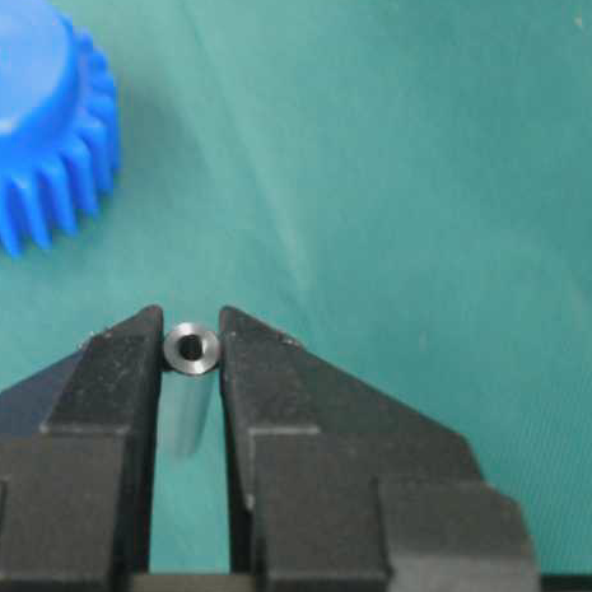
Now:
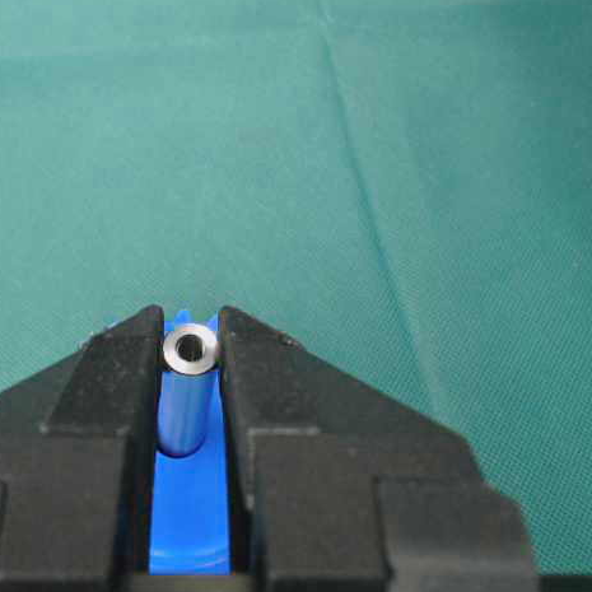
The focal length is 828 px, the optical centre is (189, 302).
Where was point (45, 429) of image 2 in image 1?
on the gripper
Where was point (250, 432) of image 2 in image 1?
on the gripper
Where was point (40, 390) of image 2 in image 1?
on the gripper
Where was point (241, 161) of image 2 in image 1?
out of view
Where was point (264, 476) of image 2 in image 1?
on the gripper
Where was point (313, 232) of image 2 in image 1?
out of view
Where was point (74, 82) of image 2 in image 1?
out of view
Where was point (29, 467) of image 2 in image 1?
on the gripper
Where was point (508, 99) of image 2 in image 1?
out of view
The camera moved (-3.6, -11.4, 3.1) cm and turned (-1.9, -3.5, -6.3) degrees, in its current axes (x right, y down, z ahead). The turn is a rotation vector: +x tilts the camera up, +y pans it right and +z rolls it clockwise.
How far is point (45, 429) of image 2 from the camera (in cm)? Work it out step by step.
Same point in image 1: it moves with the camera, so can't triangulate
Depth ~ 9.6 cm
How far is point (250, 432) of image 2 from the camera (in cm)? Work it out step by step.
Same point in image 1: it moves with the camera, so can't triangulate
Depth ~ 10.2 cm
